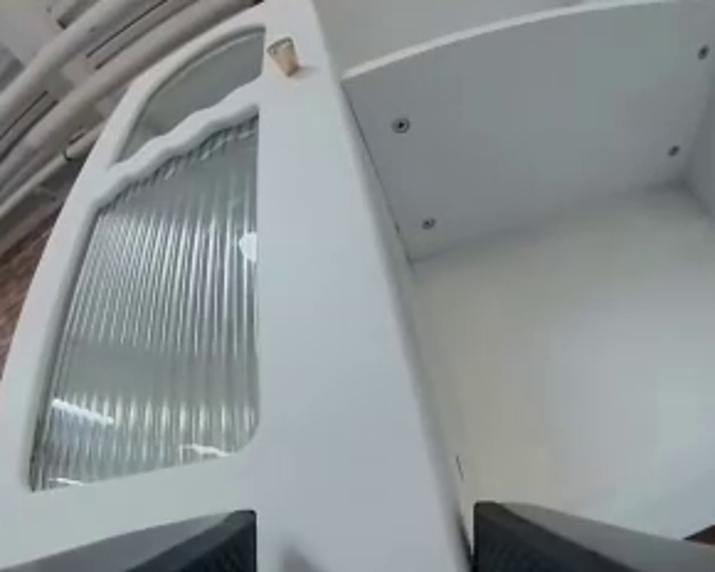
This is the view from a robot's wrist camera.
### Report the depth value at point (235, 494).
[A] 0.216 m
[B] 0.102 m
B

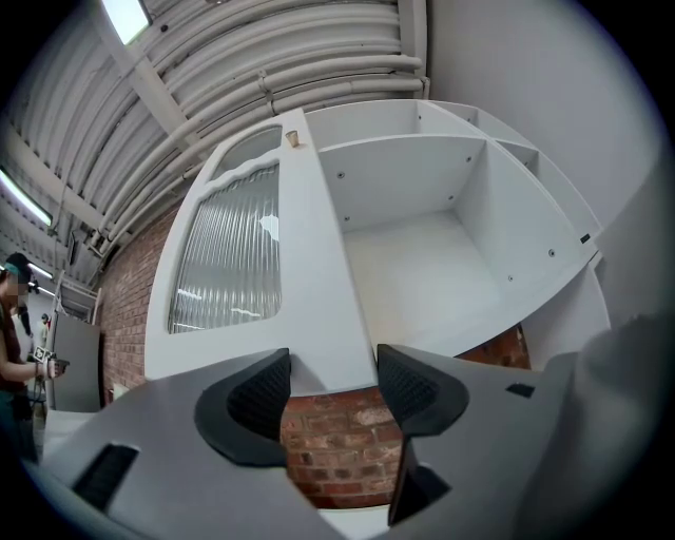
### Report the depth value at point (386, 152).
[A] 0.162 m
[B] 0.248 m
B

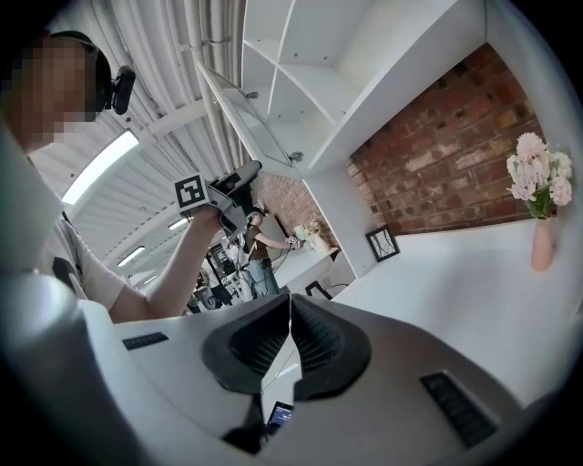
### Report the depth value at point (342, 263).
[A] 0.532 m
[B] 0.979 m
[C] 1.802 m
B

